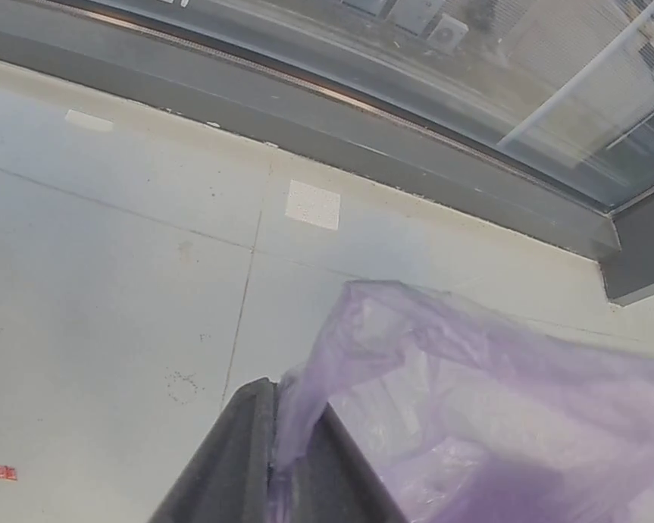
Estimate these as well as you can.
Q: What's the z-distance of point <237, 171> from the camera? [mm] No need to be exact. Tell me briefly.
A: Depth: 432 mm.
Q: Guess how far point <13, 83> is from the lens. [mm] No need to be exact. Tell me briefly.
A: Maybe 339 mm.
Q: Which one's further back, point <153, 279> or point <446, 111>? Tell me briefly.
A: Point <446, 111> is the farther one.
